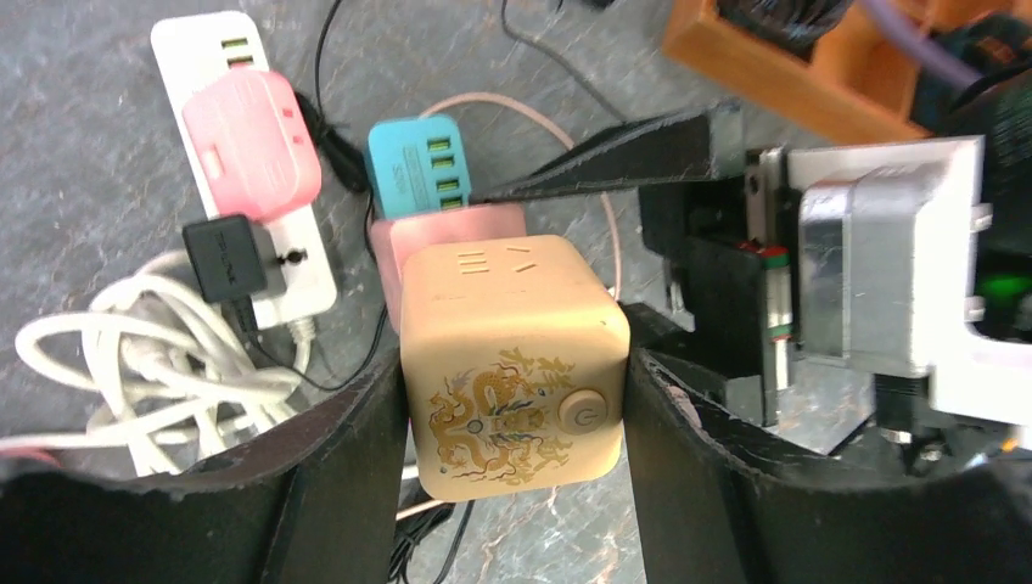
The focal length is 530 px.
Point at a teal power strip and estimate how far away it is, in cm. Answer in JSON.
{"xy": [414, 146], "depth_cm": 28.0}
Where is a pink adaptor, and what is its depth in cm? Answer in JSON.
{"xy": [241, 116], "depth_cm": 23.4}
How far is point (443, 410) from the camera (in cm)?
12.5
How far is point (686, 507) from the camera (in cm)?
8.4
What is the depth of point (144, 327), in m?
0.229
